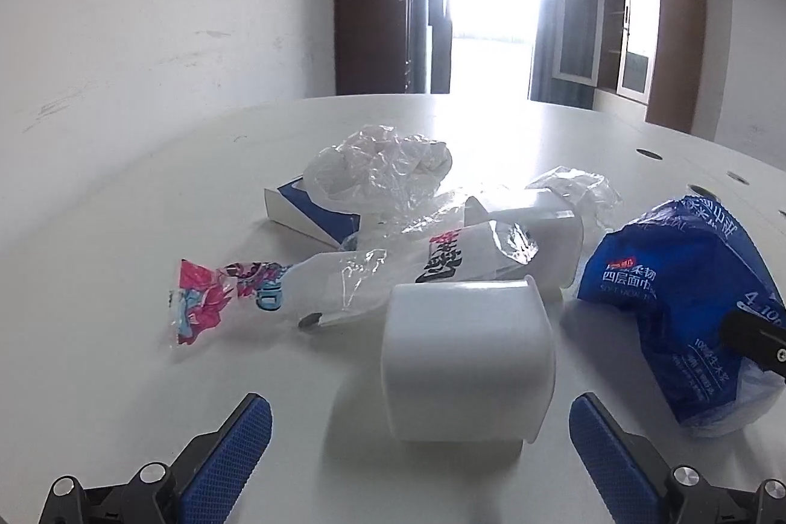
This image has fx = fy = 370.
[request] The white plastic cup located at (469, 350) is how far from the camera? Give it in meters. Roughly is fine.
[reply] 0.13 m
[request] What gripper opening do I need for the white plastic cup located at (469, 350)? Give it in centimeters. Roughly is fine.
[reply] 6 cm
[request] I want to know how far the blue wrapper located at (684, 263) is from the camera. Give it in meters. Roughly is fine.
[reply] 0.16 m
